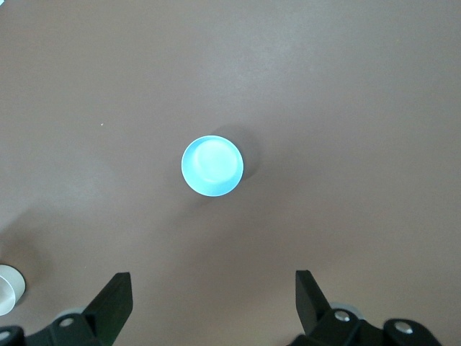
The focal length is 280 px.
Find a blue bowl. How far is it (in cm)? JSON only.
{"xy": [212, 163], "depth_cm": 57.7}
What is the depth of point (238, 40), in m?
0.519
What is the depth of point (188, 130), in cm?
56.7
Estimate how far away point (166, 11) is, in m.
0.517
